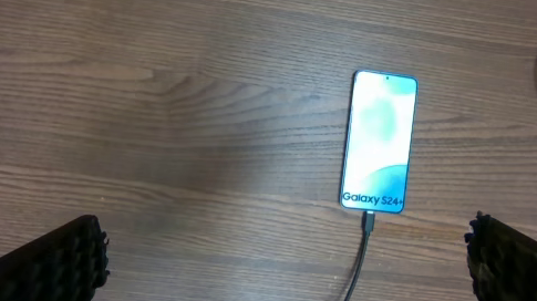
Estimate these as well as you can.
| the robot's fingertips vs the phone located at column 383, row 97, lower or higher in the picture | lower |
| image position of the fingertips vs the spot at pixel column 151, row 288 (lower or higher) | higher |
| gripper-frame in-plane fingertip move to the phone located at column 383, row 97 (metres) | right 0.12, then down 0.10 |
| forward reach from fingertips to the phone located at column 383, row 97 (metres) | 0.31 |
